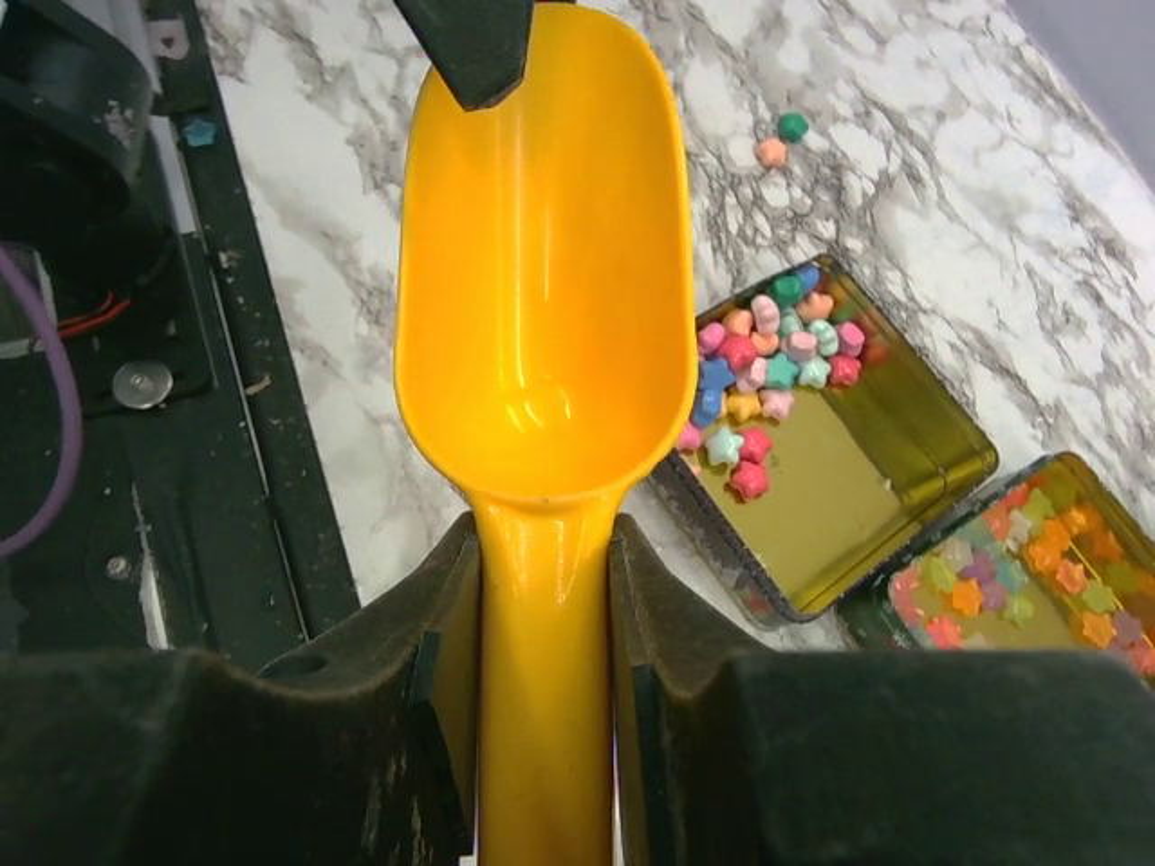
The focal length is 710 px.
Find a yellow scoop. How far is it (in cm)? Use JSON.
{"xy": [547, 356], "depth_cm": 15.5}
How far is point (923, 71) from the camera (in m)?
0.609
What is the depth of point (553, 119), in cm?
15.9
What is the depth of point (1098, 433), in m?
0.499
